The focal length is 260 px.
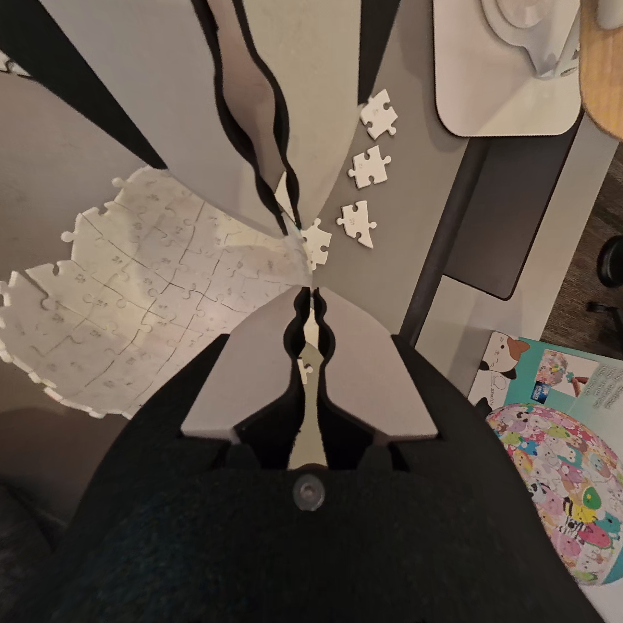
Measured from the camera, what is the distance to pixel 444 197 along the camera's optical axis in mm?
246

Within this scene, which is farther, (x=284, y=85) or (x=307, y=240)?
(x=307, y=240)

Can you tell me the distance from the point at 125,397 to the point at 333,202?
7.81 inches

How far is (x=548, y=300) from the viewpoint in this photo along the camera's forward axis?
0.981 ft

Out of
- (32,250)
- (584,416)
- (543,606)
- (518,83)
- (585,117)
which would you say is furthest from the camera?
(585,117)

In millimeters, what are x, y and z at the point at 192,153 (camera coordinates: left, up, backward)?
(35, 46, -76)

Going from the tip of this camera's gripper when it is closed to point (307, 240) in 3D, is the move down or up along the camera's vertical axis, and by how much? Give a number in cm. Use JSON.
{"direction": "up", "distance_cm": 4.9}

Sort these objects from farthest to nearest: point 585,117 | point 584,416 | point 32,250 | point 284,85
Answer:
point 585,117 > point 584,416 > point 32,250 > point 284,85

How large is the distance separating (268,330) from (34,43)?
84mm

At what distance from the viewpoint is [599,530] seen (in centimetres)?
17.4

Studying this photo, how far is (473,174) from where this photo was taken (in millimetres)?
250

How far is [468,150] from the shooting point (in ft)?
0.81

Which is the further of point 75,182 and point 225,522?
point 75,182

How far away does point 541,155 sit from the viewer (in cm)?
26.6

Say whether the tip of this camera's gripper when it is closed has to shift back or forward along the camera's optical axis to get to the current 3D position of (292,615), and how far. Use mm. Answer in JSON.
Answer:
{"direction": "back", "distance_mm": 106}

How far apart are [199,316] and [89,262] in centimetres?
6.9

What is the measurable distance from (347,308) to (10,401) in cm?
24.6

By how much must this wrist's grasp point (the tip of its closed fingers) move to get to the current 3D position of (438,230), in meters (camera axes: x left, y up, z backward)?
(-0.122, 0.067, -0.107)

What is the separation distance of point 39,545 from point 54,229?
8.53 inches

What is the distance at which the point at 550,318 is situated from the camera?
1214 millimetres

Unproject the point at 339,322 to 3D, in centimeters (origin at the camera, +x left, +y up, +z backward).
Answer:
(-1.1, -0.4, -10.0)

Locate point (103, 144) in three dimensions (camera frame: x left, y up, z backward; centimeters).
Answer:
(14.0, 11.2, -17.6)

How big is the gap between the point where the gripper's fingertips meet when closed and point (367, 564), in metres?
0.11

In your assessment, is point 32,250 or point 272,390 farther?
point 32,250

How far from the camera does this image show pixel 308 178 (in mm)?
92

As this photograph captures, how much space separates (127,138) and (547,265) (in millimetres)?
382

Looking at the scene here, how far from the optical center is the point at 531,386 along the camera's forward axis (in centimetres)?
23.5
